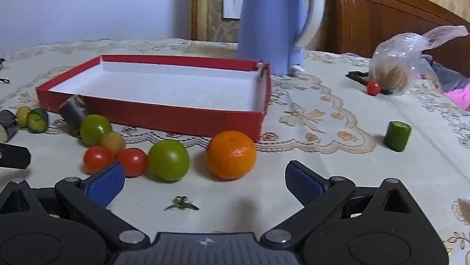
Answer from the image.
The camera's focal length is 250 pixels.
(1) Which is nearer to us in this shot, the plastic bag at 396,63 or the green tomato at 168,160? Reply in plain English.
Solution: Checking the plastic bag at 396,63 against the green tomato at 168,160, the one with less depth is the green tomato.
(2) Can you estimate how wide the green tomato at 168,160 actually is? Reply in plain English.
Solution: The green tomato at 168,160 has a width of 3.4 centimeters.
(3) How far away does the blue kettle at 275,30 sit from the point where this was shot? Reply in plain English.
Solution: The camera depth at the blue kettle at 275,30 is 44.8 centimeters.
